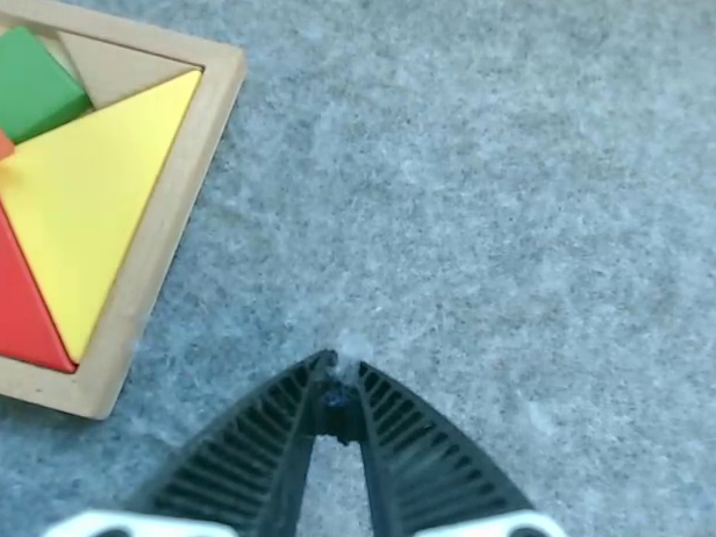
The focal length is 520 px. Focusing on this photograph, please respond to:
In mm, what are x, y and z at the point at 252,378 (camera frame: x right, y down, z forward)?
(-30, 32, 152)

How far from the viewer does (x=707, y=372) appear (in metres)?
0.158

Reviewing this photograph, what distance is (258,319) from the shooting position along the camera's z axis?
0.157m

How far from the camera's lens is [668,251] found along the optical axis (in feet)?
0.554

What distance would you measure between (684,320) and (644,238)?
28 millimetres

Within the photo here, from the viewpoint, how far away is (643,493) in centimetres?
14.7

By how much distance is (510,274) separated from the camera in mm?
164

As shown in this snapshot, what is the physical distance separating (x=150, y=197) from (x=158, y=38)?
0.055 metres

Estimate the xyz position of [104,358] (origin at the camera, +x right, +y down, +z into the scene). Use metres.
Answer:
(-0.068, 0.024, 0.143)

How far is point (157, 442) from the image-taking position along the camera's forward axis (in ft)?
0.476

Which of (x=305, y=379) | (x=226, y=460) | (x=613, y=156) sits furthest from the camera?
(x=613, y=156)

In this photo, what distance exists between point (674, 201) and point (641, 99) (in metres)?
0.040

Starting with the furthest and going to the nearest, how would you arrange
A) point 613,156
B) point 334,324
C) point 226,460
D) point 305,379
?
point 613,156
point 334,324
point 305,379
point 226,460

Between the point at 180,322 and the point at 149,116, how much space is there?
0.064 m

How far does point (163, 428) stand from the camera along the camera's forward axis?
146 mm

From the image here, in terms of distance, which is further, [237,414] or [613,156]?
[613,156]

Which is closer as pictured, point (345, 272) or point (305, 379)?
point (305, 379)

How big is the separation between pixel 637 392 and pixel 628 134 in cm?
8.9

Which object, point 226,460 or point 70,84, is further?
point 70,84

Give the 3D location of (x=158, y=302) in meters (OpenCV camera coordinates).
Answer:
(-0.059, 0.010, 0.157)

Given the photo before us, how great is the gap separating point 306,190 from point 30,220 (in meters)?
0.079

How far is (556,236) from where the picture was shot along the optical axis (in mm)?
169

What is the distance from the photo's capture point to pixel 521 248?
0.167 metres
